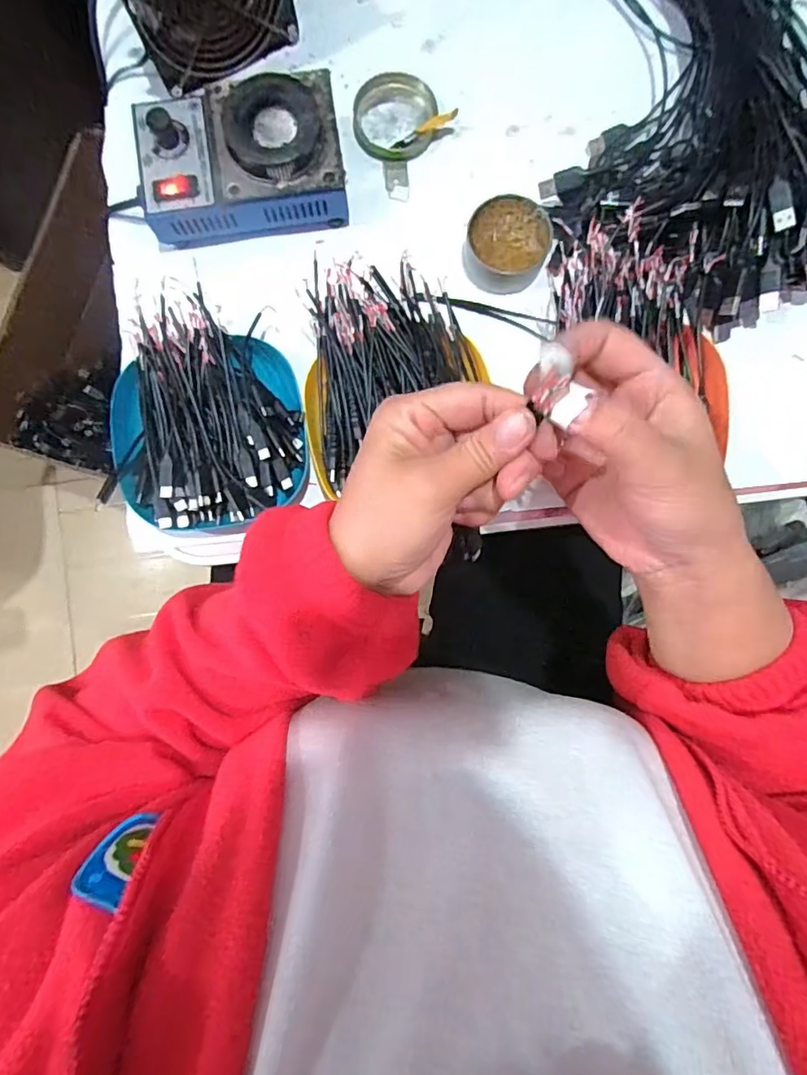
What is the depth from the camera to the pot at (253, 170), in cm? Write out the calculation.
Edge pixels: (138, 173), (339, 146)
Physical size across the line of sight ≈ 15.3 cm
Size in the image = √((339 − 138)² + (173 − 146)²) = 203 px
Focal length ≈ 540 px
Distance = focal length × physical size / size in the image = 540 × 15.3 / 203 = 40.7 cm
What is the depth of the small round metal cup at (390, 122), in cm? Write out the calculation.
Edge pixels: (395, 72), (395, 162)
Physical size across the line of sight ≈ 7.2 cm
Size in the image = 162 − 72 = 90 px
Distance = focal length × physical size / size in the image = 540 × 7.2 / 90 = 43.2 cm
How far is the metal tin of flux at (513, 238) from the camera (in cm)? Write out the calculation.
Edge pixels: (508, 194), (508, 294)
Physical size across the line of sight ≈ 7.8 cm
Size in the image = 294 − 194 = 100 px
Distance = focal length × physical size / size in the image = 540 × 7.8 / 100 = 42.1 cm
